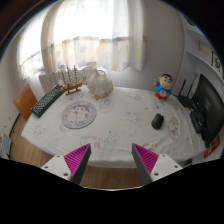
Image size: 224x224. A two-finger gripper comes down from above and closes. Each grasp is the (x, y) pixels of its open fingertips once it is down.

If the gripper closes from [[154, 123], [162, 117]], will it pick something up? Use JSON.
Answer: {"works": false, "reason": "finger_hits_object"}

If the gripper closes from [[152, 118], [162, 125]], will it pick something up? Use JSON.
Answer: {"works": true}

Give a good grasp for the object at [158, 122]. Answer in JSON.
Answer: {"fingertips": [[152, 118], [163, 125]]}

